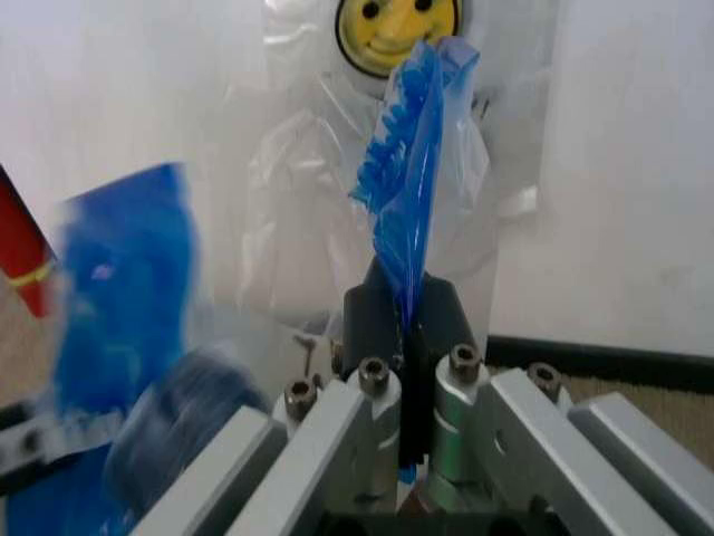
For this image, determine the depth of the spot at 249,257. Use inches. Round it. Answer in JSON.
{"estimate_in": 24}
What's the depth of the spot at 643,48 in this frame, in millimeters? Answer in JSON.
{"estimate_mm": 345}
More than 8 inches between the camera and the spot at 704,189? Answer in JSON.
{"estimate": true}
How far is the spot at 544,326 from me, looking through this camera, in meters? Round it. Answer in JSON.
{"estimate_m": 0.52}
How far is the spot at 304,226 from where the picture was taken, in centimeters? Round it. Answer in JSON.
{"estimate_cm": 53}
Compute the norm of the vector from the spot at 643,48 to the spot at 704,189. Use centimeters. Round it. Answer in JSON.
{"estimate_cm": 14}
